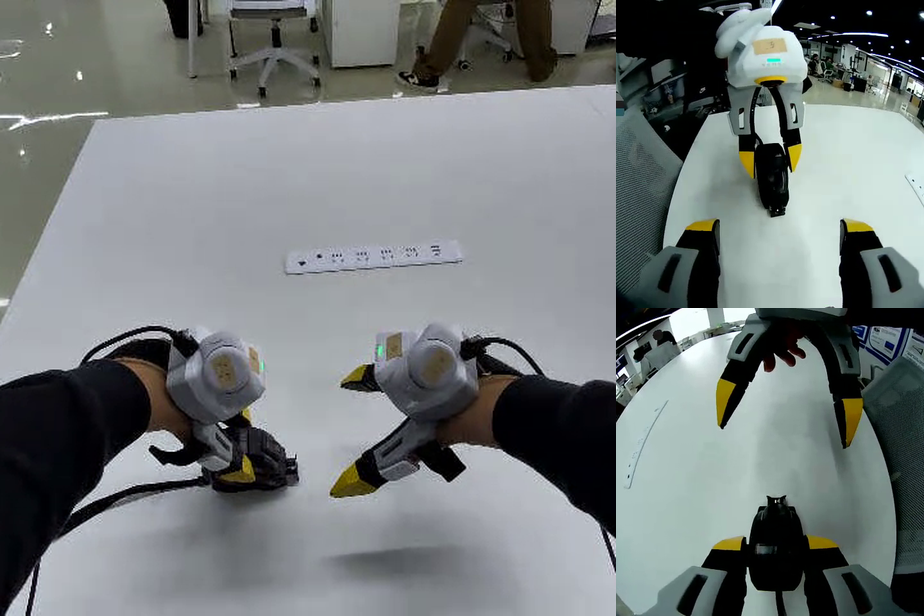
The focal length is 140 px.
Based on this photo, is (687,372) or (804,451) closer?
(804,451)

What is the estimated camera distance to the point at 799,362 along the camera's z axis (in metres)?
0.378

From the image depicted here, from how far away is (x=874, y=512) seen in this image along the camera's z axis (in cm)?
15.7

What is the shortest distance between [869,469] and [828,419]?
12.4cm

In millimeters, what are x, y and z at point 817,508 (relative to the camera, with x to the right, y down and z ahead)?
(65, 64, 171)

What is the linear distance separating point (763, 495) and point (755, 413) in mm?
160

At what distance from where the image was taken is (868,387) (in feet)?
0.831

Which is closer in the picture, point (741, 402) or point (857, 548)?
point (857, 548)

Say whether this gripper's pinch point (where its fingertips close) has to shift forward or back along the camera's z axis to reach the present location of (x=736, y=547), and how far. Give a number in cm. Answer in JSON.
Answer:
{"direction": "back", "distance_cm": 3.3}

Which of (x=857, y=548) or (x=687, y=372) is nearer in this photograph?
(x=857, y=548)

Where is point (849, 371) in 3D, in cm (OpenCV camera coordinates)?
(6.9, -8.4, 8.7)

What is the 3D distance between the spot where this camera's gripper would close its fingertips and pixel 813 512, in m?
0.074

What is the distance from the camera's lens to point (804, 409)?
25.6 cm

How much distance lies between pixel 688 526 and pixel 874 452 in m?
0.352

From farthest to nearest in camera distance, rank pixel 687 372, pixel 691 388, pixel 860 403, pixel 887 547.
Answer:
pixel 687 372
pixel 691 388
pixel 887 547
pixel 860 403

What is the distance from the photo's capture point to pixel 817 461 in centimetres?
20.3

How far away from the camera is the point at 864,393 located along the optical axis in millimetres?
269

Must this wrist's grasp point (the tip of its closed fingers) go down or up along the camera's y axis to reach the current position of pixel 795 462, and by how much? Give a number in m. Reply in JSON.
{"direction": "up", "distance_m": 0.066}

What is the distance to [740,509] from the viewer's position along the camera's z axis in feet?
0.582

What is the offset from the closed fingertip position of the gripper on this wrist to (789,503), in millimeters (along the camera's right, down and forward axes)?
(13, -10, 66)

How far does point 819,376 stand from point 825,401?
136mm

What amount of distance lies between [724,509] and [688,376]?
1.837 feet

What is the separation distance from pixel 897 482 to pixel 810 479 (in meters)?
0.202

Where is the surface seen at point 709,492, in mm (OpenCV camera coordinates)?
(-93, 45, 191)

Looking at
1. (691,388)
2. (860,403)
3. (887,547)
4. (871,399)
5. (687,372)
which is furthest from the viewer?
(687,372)

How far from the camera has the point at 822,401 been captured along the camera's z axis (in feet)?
0.884

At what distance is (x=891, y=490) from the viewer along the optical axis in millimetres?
168
